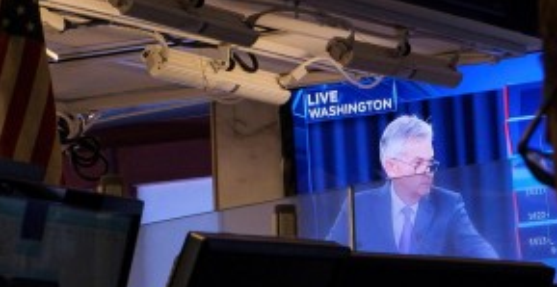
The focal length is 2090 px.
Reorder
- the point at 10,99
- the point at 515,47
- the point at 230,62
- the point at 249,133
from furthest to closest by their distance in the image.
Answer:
the point at 249,133, the point at 230,62, the point at 515,47, the point at 10,99

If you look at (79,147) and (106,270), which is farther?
(79,147)

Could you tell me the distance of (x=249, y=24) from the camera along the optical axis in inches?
274

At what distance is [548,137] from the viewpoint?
1.48 meters

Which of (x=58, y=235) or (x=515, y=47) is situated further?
(x=515, y=47)

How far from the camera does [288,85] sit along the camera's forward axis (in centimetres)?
909

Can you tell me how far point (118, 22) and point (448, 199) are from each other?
1.41 m

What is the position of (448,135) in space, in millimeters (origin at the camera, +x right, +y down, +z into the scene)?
(774, -35, 9534)

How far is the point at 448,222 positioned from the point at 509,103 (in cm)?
229

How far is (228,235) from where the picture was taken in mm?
2754

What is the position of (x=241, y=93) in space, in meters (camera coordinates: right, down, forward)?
(-0.15, -0.21, 8.80)

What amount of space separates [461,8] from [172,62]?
2905mm

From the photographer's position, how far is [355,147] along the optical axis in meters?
9.86

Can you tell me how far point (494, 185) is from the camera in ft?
24.4

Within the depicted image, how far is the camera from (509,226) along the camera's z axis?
7.58 m

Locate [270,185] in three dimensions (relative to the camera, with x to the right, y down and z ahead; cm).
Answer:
(-4, 20, 1007)

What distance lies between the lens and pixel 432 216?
22.7 feet

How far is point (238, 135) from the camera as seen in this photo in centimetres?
1022

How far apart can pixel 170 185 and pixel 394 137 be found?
2.62 meters

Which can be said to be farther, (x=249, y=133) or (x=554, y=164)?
(x=249, y=133)

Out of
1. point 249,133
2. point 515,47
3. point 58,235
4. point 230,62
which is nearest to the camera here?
point 58,235

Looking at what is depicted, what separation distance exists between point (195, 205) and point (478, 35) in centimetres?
604

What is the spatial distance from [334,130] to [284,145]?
0.94 feet
